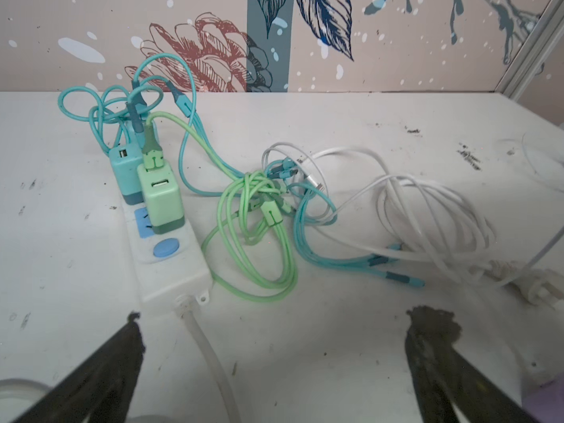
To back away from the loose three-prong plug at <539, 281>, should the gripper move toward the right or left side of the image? left
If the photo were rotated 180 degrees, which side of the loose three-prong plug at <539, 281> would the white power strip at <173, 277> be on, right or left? right
